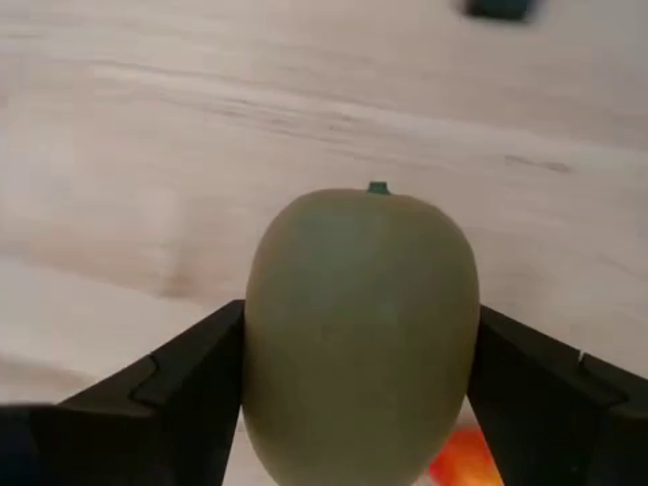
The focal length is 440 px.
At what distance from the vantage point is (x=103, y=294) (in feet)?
0.625

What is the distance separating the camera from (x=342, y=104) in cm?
17.2

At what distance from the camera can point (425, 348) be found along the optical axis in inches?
3.17

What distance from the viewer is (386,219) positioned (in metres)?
0.084

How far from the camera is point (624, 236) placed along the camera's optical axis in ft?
0.529

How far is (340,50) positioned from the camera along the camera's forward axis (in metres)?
0.171

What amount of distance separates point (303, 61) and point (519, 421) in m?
0.147

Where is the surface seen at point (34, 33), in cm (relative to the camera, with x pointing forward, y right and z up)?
(18.7, -12.6, 9.2)

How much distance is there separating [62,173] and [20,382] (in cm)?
10.0

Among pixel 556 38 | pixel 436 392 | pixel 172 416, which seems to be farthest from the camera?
pixel 556 38

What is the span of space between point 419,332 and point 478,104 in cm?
11.7

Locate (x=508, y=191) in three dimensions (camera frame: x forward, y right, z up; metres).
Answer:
(0.166, 0.069, 0.019)

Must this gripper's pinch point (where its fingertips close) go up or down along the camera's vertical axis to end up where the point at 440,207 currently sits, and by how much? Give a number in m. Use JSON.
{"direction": "up", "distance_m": 0.034}

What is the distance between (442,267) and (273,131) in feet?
0.372

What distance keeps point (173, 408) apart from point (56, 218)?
0.166m

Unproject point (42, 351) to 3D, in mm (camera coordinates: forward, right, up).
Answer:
(196, -130, -50)

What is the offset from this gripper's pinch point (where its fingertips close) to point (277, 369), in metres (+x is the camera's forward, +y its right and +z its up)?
(-0.026, -0.017, -0.004)

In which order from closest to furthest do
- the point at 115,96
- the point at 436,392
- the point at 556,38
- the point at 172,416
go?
the point at 172,416
the point at 436,392
the point at 556,38
the point at 115,96

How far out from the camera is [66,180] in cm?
18.9

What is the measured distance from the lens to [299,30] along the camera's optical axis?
172 mm

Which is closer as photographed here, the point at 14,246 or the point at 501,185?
the point at 501,185

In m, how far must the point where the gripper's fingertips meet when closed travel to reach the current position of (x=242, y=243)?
0.084

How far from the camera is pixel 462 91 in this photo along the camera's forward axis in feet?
0.544

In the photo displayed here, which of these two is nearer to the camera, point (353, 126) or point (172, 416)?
point (172, 416)

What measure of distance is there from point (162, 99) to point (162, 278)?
76 millimetres

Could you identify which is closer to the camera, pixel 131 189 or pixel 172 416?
pixel 172 416

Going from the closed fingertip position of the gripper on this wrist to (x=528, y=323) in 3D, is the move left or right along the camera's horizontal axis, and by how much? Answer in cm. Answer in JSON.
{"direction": "right", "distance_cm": 7.0}
